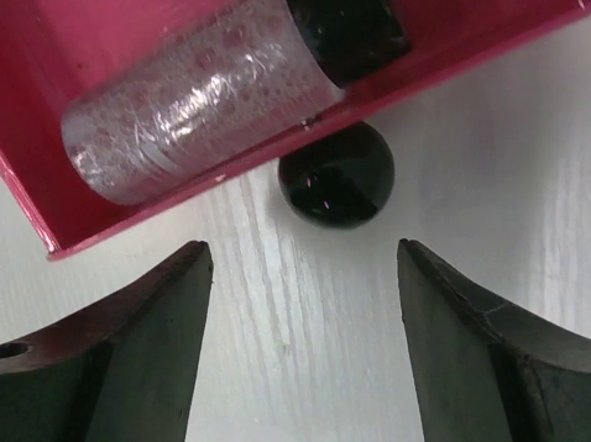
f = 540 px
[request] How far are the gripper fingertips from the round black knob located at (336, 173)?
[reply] 2.7cm
